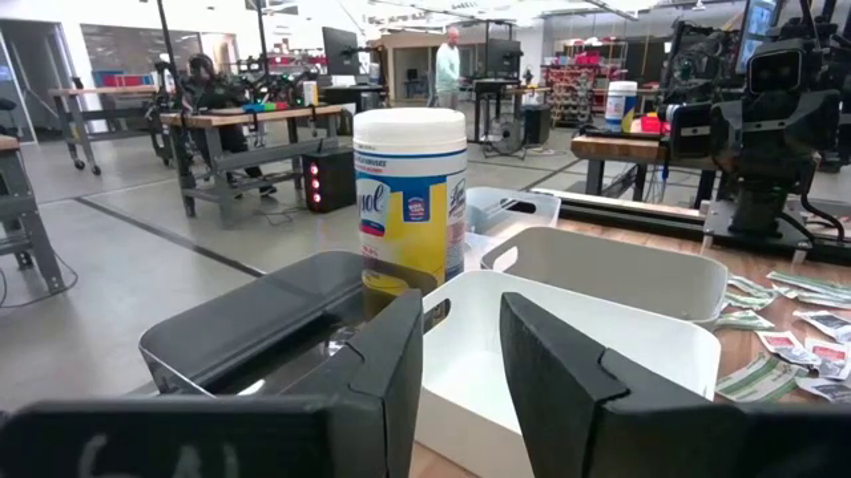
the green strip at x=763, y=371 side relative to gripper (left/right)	right
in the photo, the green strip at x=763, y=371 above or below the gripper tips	below
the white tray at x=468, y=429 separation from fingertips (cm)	18.2
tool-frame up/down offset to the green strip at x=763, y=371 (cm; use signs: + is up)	-17.5
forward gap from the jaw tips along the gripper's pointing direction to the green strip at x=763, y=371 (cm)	21.4
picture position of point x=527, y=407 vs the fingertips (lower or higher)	lower
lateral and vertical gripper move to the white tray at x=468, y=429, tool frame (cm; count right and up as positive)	1.4, -14.2
